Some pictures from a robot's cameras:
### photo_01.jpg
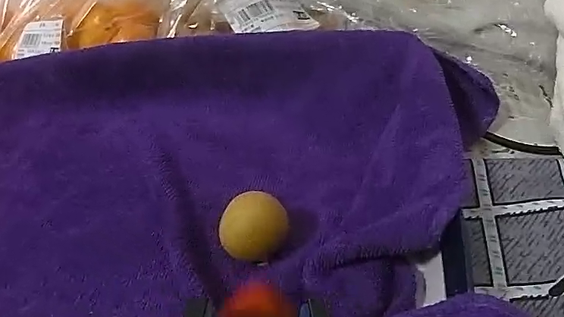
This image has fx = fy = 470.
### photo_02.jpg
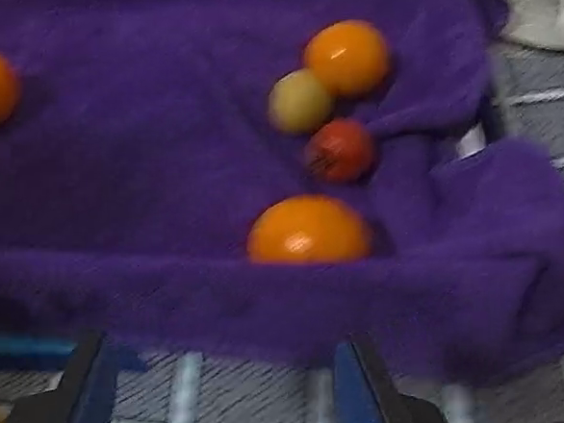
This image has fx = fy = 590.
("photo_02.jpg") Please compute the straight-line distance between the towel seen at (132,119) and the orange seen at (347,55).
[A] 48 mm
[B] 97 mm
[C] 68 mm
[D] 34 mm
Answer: [B]
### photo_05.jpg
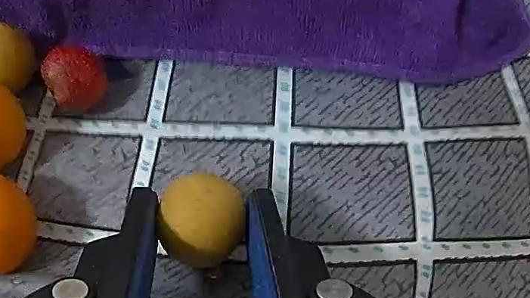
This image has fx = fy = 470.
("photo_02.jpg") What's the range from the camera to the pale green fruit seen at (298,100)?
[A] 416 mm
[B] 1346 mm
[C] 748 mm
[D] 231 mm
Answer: [D]
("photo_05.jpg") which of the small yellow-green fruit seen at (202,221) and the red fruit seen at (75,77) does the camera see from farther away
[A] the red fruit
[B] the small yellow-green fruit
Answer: [A]
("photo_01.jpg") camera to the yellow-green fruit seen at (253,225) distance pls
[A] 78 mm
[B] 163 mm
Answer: [B]
